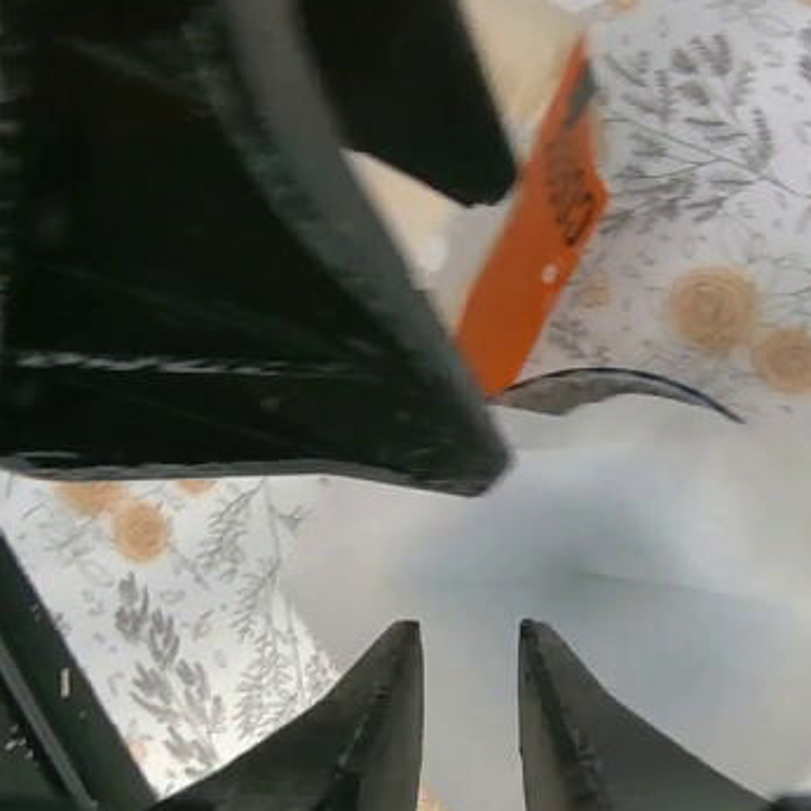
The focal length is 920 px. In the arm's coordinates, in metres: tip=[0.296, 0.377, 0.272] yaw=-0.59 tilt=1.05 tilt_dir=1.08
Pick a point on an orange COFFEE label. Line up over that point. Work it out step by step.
Orange COFFEE label: pixel (563, 195)
Spot straight below the gripper: (575, 669)
Gap right in the image ≈ 0.004 m
Gap up in the image ≈ 0.190 m
Image right, in the arm's axes = (cos(yaw), sin(yaw)) = (cos(-0.59), sin(-0.59)) = (0.831, -0.556)
Image up, in the arm's axes = (-sin(yaw), cos(yaw)) = (0.556, 0.831)
Move = gap right × image right + gap up × image up = 0.004 × (0.831, -0.556) + 0.190 × (0.556, 0.831) = (0.109, 0.156) m
New position = tip + move = (0.296, 0.377) + (0.109, 0.156) = (0.405, 0.533) m
Length of the move = √(0.109² + 0.156²) = 0.190 m
Lined up before moving (within 0.02 m)? 0.190 ≥ 0.02, so no
